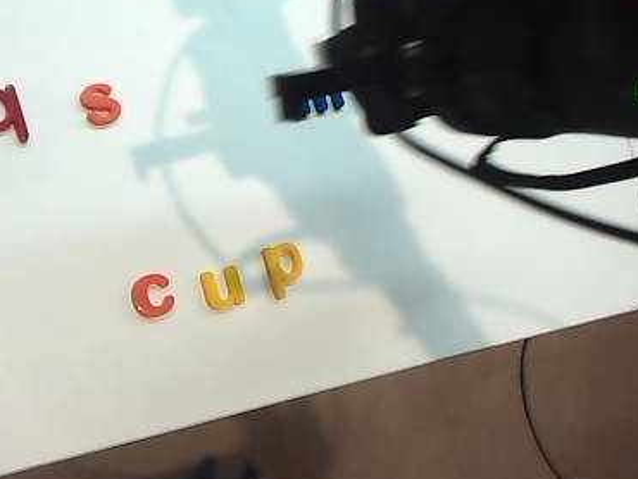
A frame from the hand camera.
**Question:** From where this photo was taken, how far away is the point at <192, 230> (centimetres)?
**Answer:** approximately 45.3 centimeters

**Question:** Check which of the point at <185, 311> and the point at <533, 135> is farther from the camera.
**Answer:** the point at <185, 311>

**Question:** Taking depth into account, what's the distance between the point at <445, 438> and the point at <192, 230> (centimetres)?
**Answer:** approximately 101.9 centimeters

**Question:** How much distance separates the camera from the point at <259, 454> (centimetres)?
**Answer:** approximately 121.6 centimeters

**Question:** Is the point at <323, 367> further away from the camera than the point at <445, 438>? Yes or no?
**Answer:** no

**Question:** What depth would a depth sensor at the camera report for the point at <414, 135> (centimetres)?
**Answer:** approximately 53.7 centimeters

